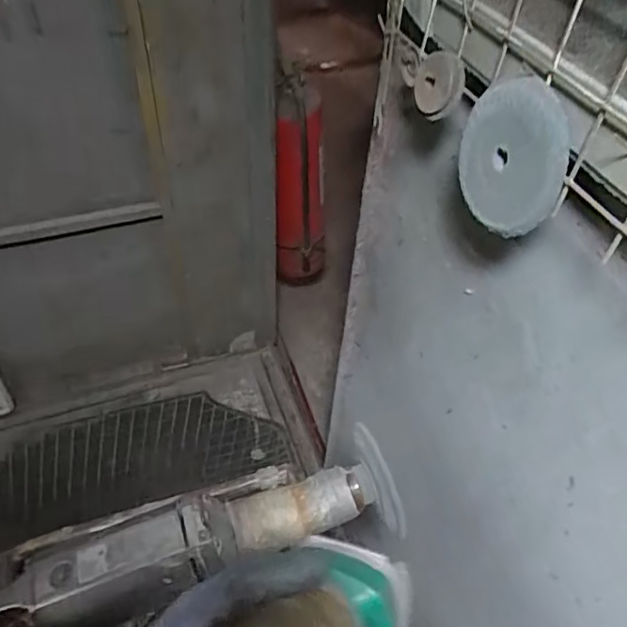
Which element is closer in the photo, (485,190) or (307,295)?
(485,190)

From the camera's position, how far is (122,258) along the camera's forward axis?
1.319 meters

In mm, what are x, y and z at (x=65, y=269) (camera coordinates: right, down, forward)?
(-582, -104, 1334)

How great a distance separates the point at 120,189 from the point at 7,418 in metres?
0.655

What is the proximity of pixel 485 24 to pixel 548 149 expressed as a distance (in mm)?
137

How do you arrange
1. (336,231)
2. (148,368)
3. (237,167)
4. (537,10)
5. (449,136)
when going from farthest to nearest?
(336,231), (148,368), (237,167), (449,136), (537,10)

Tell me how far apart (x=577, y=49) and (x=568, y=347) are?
0.246 meters

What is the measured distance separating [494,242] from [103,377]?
4.152 ft

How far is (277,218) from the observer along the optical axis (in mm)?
1488

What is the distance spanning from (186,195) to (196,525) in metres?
1.059

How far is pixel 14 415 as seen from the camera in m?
1.467

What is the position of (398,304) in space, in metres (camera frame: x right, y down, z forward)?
(0.118, -0.013, 0.783)

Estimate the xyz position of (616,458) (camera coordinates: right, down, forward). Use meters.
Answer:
(0.265, 0.127, 0.486)

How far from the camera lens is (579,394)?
51.0 cm

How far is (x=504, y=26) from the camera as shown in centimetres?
43.0

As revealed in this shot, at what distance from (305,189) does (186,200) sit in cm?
31.2

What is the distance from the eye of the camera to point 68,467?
4.722 ft

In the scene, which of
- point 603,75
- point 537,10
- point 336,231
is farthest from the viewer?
point 336,231

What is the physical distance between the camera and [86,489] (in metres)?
1.432

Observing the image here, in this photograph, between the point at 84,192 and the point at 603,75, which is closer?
the point at 603,75

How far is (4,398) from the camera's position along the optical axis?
1.458 metres

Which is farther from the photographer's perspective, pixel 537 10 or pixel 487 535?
pixel 487 535

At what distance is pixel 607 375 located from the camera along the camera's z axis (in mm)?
474
